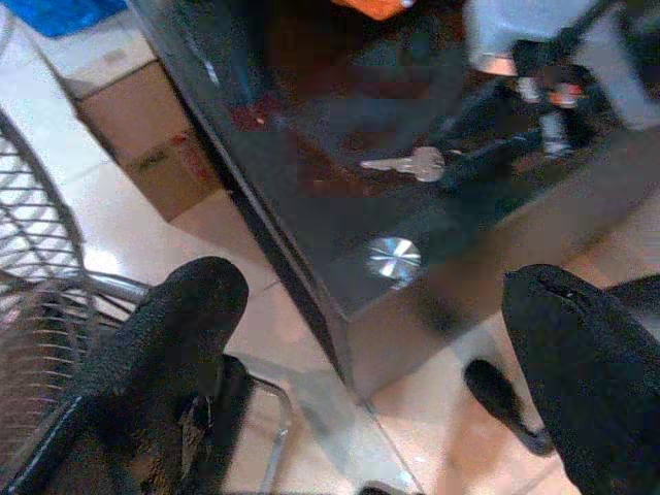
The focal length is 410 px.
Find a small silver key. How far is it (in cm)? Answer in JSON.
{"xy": [425, 164], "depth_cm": 29.1}
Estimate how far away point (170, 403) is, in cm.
6.7
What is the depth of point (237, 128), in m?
0.340
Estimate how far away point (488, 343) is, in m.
0.782
